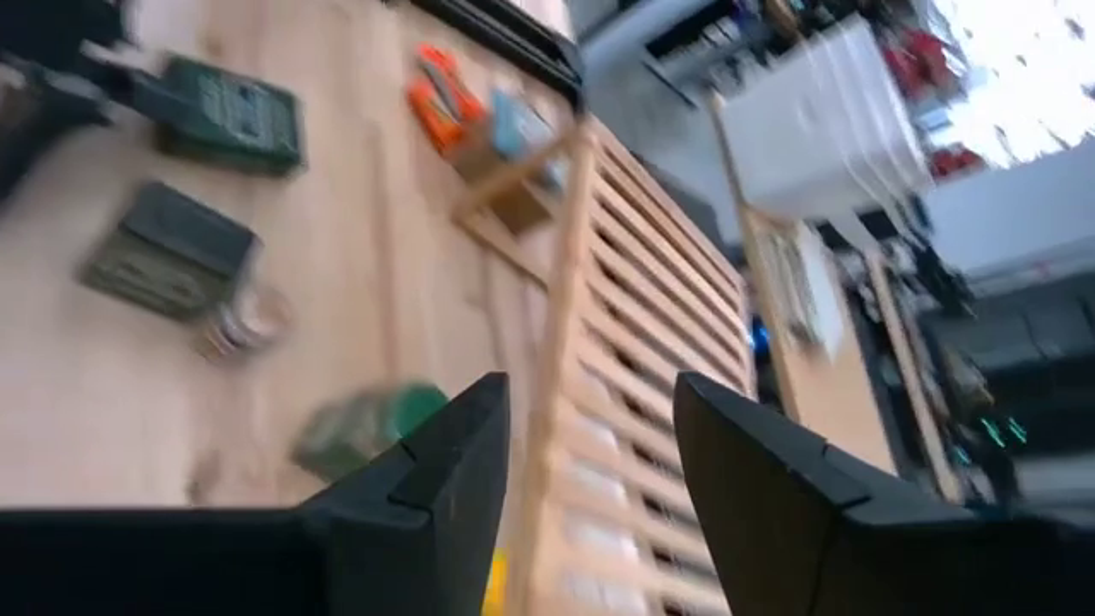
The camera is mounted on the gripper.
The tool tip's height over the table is 11.4 in.
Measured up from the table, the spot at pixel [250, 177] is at 0.0 in.
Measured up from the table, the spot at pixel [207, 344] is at 0.0 in.
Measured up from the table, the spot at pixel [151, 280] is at 1.3 in.
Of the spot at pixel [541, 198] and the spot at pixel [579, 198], the spot at pixel [579, 198] is higher.
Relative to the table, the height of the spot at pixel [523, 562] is 6.4 in.
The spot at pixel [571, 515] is 6.6 in above the table.
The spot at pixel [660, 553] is 6.6 in above the table.
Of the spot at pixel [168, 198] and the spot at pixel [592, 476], the spot at pixel [592, 476] is higher.
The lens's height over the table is 14.0 in.
